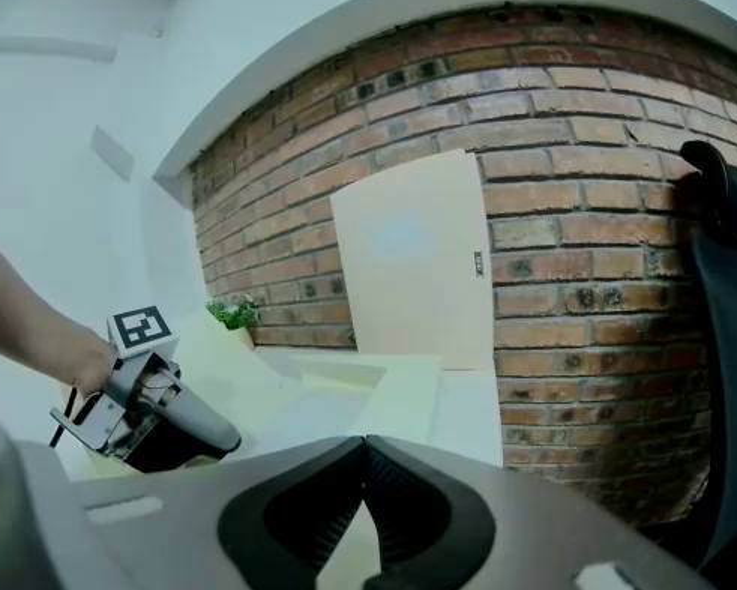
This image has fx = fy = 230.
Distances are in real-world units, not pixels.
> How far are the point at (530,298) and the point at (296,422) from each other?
~0.419 m
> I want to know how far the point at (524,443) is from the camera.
~0.370 m
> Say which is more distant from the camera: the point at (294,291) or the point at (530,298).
the point at (294,291)
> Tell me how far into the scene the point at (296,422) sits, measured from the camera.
~0.258 m
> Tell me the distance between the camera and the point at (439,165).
~0.295 m
